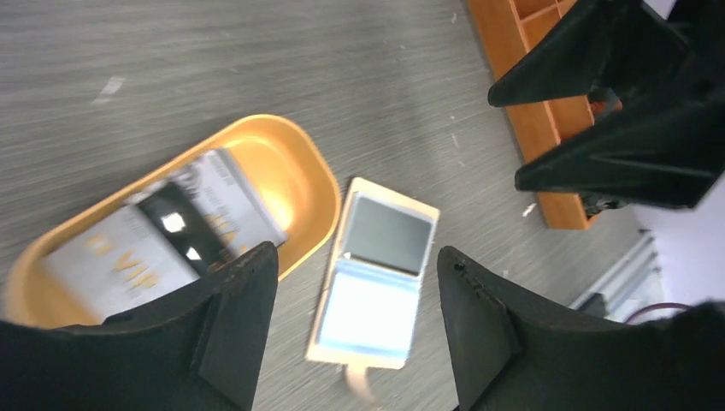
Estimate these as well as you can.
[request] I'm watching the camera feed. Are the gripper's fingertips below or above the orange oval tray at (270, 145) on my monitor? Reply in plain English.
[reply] In the photo, the gripper's fingertips are below the orange oval tray at (270, 145).
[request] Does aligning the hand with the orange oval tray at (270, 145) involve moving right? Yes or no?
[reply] no
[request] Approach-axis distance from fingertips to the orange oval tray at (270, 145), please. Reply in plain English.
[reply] The remaining forward travel before the fingers are even with the orange oval tray at (270, 145) is 5.4 inches.
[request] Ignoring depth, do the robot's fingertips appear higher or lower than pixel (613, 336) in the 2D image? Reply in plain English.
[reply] In the 2D image, the robot's fingertips appear higher than pixel (613, 336).
